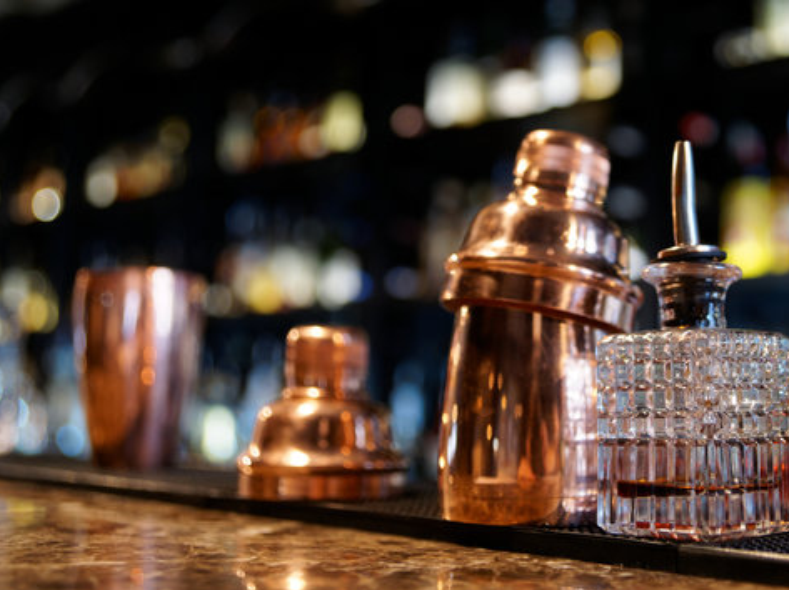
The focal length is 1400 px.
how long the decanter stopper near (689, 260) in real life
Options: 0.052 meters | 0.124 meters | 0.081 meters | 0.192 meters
0.081 meters

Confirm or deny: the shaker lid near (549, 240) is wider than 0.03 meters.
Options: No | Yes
Yes

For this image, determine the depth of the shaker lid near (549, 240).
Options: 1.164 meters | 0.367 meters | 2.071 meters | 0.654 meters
0.654 meters

